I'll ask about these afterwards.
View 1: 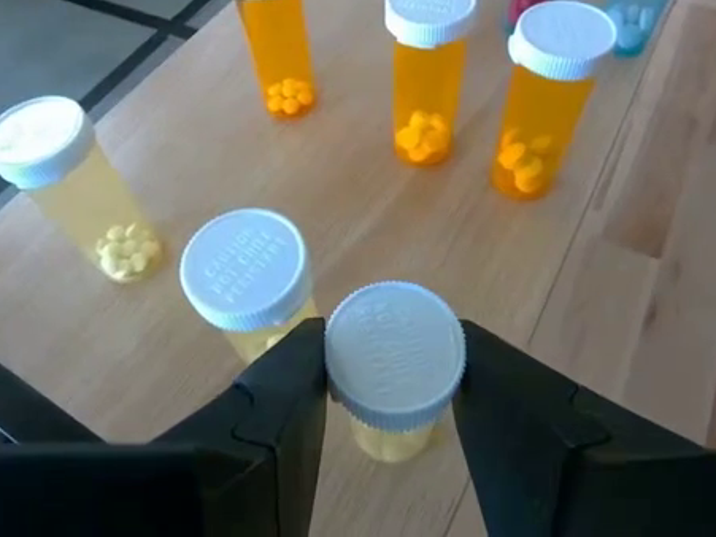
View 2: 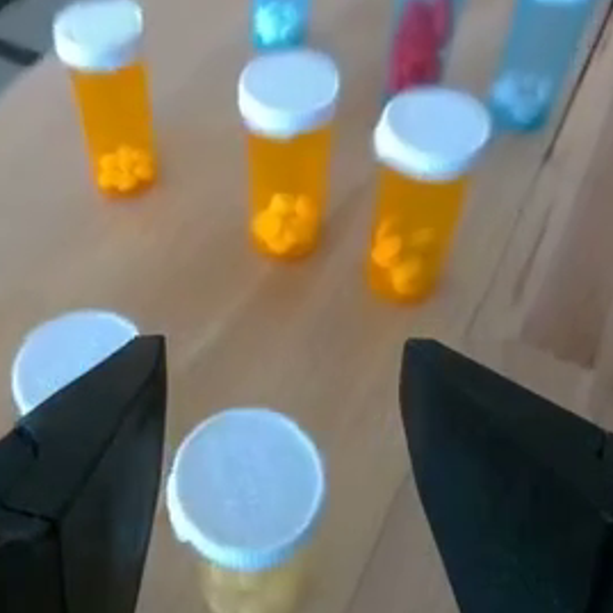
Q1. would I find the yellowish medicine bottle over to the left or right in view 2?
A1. right

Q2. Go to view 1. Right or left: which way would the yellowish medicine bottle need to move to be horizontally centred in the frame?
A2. right

